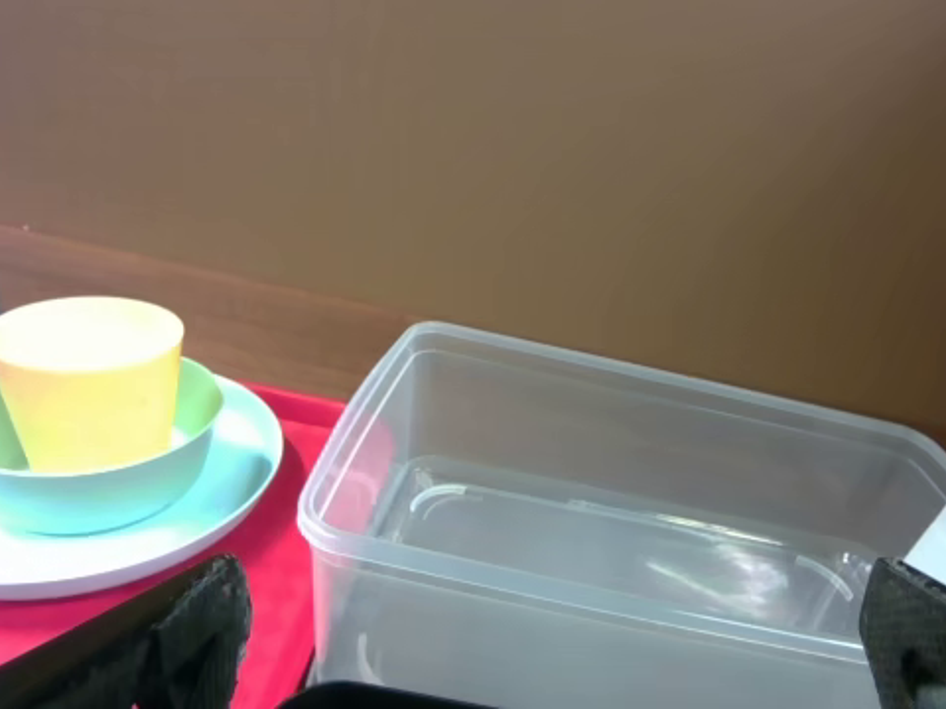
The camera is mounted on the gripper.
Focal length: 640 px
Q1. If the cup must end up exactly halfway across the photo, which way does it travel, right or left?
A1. Right

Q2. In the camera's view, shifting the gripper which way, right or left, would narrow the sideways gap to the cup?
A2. Left

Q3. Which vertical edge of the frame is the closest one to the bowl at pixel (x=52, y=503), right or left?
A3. Left

